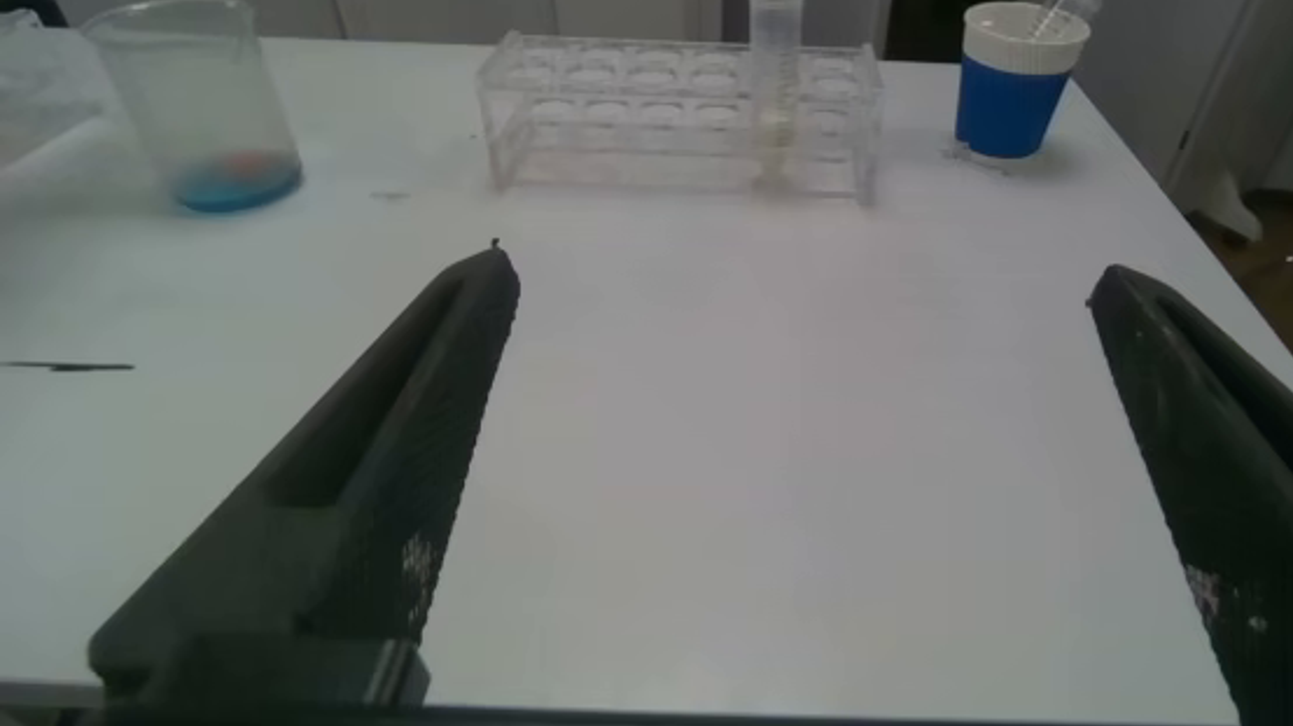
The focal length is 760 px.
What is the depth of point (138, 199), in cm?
46.0
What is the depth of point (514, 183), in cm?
48.2
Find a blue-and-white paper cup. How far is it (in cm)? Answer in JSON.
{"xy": [1014, 71], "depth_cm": 47.2}
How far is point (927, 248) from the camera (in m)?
0.440
